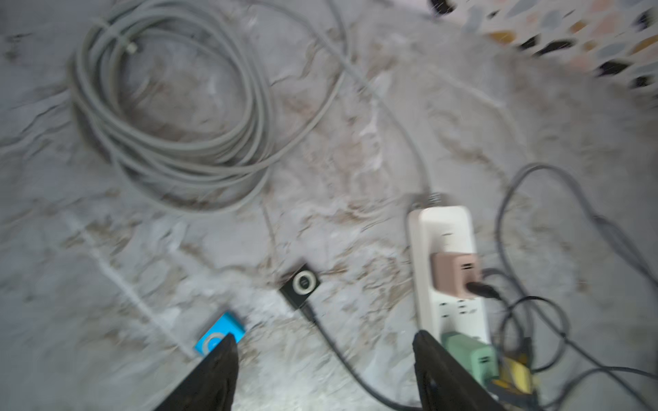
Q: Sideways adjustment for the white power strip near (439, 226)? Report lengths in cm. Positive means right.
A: 14.1
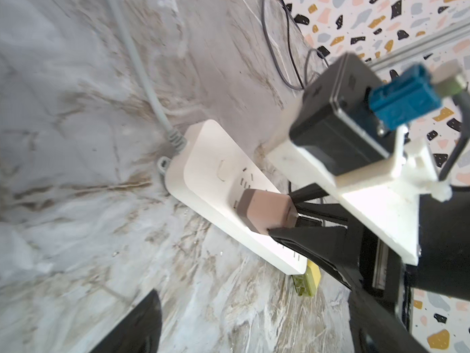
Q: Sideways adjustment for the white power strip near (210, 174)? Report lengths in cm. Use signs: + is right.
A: -3.9
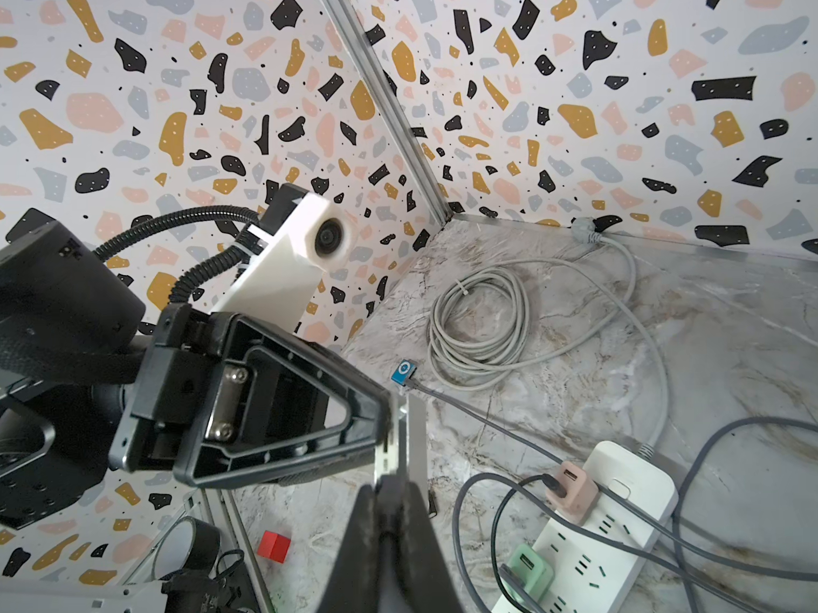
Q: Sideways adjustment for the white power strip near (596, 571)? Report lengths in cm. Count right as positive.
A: 18.7
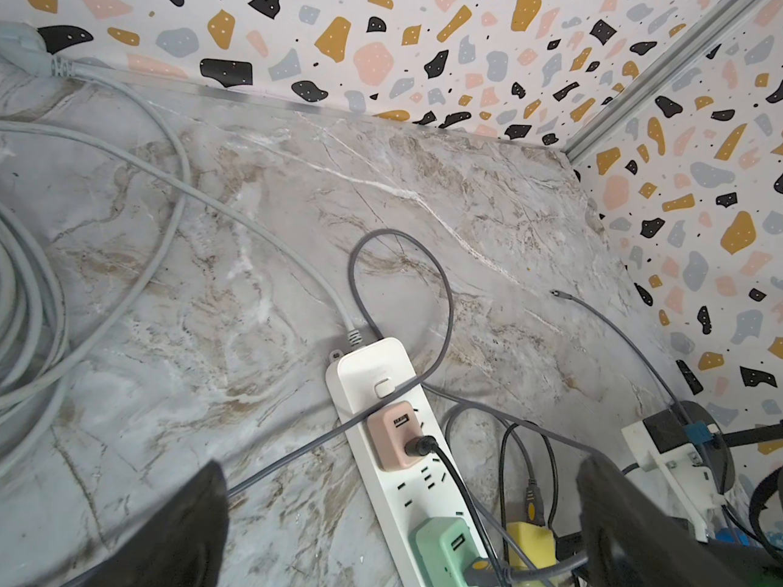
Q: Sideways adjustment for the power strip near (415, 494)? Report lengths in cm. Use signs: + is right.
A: 1.1
